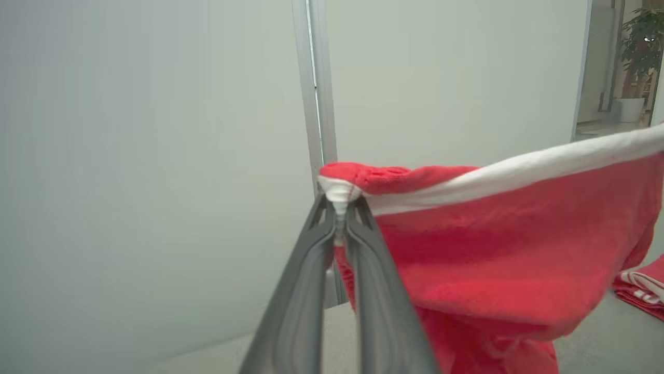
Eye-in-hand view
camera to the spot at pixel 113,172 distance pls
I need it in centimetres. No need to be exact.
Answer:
48 cm
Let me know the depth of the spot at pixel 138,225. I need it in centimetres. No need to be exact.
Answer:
53 cm
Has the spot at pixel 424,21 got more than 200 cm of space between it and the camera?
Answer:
nope
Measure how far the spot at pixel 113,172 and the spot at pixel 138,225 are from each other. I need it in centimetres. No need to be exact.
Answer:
12 cm
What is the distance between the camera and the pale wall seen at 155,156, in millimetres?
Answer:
504 mm
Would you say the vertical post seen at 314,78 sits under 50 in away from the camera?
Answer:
yep
